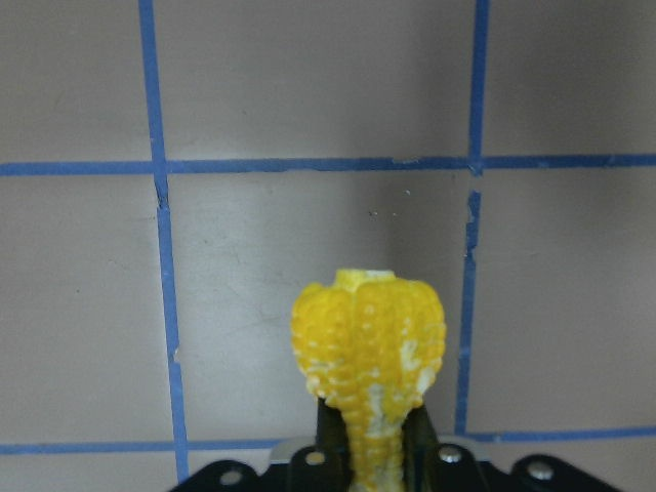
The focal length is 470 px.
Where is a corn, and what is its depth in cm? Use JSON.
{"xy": [370, 332], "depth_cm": 13.9}
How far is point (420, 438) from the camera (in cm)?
13.2
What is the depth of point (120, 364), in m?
0.427
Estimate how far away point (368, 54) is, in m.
0.371
